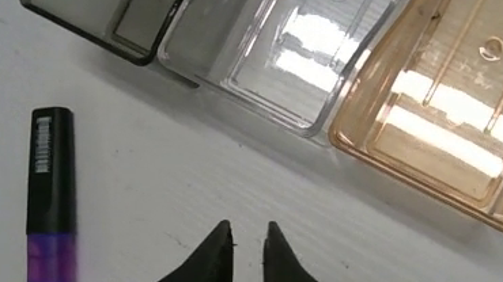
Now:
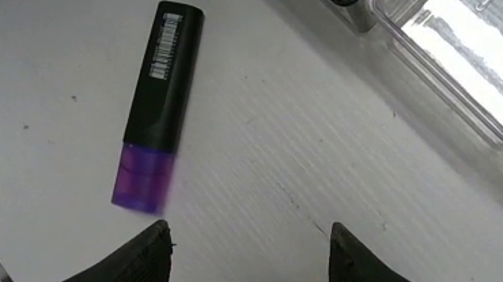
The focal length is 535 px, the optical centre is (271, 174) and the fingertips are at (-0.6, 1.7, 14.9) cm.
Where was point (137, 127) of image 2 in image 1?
[35, 218]
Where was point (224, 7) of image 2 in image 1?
[87, 102]
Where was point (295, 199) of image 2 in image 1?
[182, 241]
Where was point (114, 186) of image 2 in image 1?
[27, 275]
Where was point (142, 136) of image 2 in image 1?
[40, 224]
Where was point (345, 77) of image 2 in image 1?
[194, 127]
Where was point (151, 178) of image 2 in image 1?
[57, 258]
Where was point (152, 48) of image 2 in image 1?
[34, 149]
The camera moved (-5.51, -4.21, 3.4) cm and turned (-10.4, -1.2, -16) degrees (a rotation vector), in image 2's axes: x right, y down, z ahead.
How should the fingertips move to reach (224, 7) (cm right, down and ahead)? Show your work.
In image 1: (87, 102)
Lens distortion: small
Without the rotation = (87, 102) rotated by (10.4, 1.2, 16) degrees = (132, -48)
Parallax in x = 132 - 224 = -92 px
Pixels from centre = 132 - 271 = -139 px
Depth = (focal length * move right - pixels from centre * move ahead) / parallax = (535 * (-5.51) - (-139) * 3.4) / (-92) = (-2947.85 - (-472.6)) / (-92) = -2475.25 / (-92) = 26.9 cm
Right of the camera = (x - centre x) * depth / focal length = (224 - 271) * 26.9 / 535 = -2.4 cm
Down from the camera = (y - centre y) * depth / focal length = (7 - 174) * 26.9 / 535 = -8.4 cm
From the fingertips = (right, down, depth) - fingertips = (-2.4, -8.4, 26.9) - (-0.6, 1.7, 14.9) = (-1.8, -10.1, 12.0) cm
Between the fingers? no
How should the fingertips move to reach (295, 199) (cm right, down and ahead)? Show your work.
In image 1: (182, 241)
Lens distortion: small
Without the rotation = (182, 241) rotated by (10.4, 1.2, 16) degrees = (192, 119)
Parallax in x = 192 - 295 = -103 px
Pixels from centre = 192 - 271 = -79 px
Depth = (focal length * move right - pixels from centre * move ahead) / parallax = (535 * (-5.51) - (-79) * 3.4) / (-103) = (-2947.85 - (-268.6)) / (-103) = -2679.25 / (-103) = 26.0 cm
Right of the camera = (x - centre x) * depth / focal length = (295 - 271) * 26.0 / 535 = 1.2 cm
Down from the camera = (y - centre y) * depth / focal length = (199 - 174) * 26.0 / 535 = 1.2 cm
From the fingertips = (right, down, depth) - fingertips = (1.2, 1.2, 26.0) - (-0.6, 1.7, 14.9) = (1.8, -0.5, 11.1) cm
Between the fingers? no
